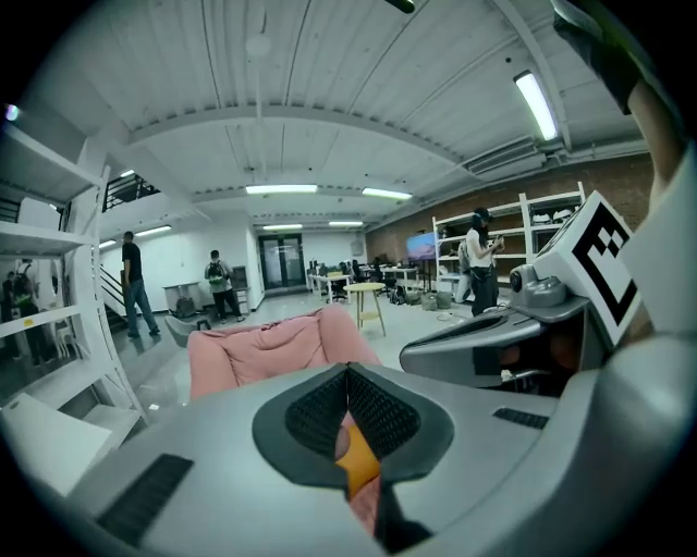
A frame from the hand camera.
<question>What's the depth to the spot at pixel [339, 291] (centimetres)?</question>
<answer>469.6 cm.</answer>
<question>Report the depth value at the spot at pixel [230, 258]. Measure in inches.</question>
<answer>150.0 in.</answer>
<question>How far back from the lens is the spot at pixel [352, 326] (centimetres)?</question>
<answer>67.2 cm.</answer>
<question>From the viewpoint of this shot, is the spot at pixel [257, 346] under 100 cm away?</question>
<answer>Yes.</answer>
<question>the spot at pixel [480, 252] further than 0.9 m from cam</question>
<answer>Yes.</answer>
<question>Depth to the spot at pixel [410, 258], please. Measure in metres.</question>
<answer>4.761 m.</answer>
